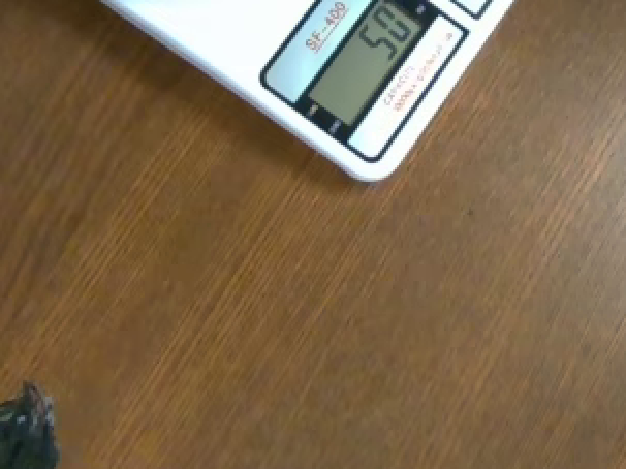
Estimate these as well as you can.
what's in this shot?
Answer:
Part of a white SF-400 digital scale on a brown wood-grain surface, with a dark, shiny object cut off at the lower left corner.
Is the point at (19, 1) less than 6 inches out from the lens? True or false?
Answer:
False.
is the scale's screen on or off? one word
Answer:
On
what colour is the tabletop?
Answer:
Wood-grain brown
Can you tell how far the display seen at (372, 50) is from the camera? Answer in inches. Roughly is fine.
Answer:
~10 inches.
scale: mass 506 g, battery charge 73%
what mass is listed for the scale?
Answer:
The scale's listed mass is 506 g.
